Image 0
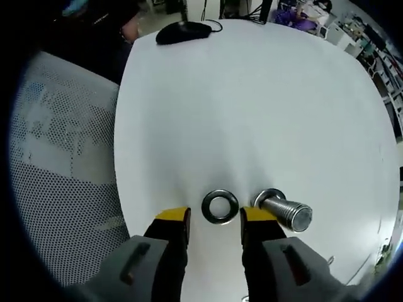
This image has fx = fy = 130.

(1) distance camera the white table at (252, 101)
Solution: 15 centimetres.
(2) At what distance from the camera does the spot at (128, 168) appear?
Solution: 14 centimetres.
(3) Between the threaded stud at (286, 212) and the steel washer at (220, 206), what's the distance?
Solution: 7 centimetres.
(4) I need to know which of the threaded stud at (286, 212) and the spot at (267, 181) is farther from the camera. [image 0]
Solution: The spot at (267, 181).
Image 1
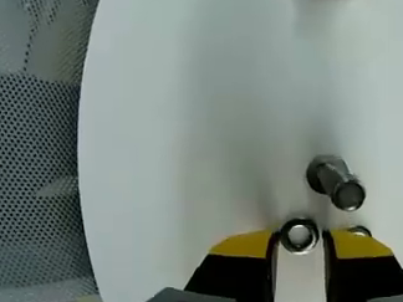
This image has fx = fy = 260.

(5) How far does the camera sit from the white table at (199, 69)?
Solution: 14 centimetres.
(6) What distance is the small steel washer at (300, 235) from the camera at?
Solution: 12 centimetres.
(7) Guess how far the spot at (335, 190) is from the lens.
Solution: 6 centimetres.
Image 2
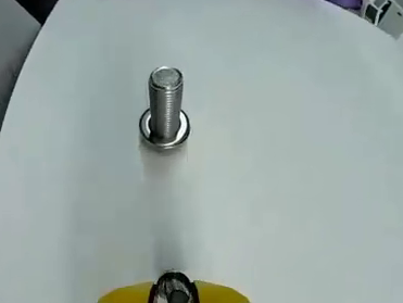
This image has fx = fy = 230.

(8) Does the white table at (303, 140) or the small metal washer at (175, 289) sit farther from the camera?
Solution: The white table.
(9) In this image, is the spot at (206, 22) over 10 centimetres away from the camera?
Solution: Yep.
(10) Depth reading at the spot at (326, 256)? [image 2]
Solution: 16 centimetres.
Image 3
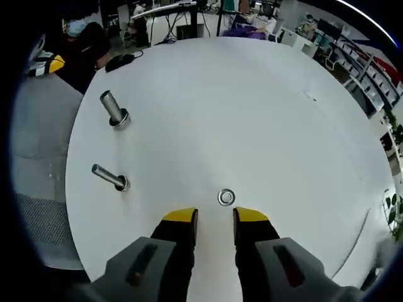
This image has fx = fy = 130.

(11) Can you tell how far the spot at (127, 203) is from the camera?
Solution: 13 centimetres.
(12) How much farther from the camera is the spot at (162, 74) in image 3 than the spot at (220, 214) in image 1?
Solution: 12 centimetres.
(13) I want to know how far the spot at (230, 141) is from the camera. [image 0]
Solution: 14 centimetres.
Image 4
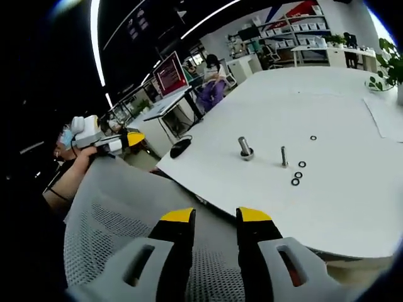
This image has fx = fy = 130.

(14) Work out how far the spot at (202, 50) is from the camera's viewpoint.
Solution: 435 centimetres.
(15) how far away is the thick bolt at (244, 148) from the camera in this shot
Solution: 34 centimetres.
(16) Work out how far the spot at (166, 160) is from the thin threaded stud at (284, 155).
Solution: 49 centimetres.
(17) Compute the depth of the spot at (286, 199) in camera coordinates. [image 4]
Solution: 22 centimetres.
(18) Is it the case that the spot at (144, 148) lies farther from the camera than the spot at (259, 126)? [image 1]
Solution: Yep.
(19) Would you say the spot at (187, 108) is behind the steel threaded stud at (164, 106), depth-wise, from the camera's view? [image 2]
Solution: Yep.
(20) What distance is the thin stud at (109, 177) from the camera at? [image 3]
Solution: 11 centimetres.
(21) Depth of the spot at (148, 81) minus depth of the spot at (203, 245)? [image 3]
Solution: 13 centimetres.
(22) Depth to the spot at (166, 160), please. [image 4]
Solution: 58 centimetres.
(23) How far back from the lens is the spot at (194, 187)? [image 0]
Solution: 13 centimetres.
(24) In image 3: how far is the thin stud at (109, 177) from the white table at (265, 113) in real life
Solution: 24 centimetres.
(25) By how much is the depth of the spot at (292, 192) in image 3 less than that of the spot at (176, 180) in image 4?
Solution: 29 centimetres.
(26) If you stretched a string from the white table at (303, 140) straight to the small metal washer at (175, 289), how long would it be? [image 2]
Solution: 17 centimetres.
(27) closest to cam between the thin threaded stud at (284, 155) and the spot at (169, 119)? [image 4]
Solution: The thin threaded stud at (284, 155).
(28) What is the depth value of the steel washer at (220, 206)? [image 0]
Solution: 13 centimetres.
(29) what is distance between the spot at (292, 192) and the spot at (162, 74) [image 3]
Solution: 34 centimetres.
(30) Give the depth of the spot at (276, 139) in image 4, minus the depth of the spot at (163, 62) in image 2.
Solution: 14 centimetres.
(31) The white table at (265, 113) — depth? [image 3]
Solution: 21 centimetres.
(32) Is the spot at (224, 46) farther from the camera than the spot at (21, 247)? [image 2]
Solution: Yep.
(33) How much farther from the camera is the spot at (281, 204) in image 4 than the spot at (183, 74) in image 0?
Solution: 6 centimetres.
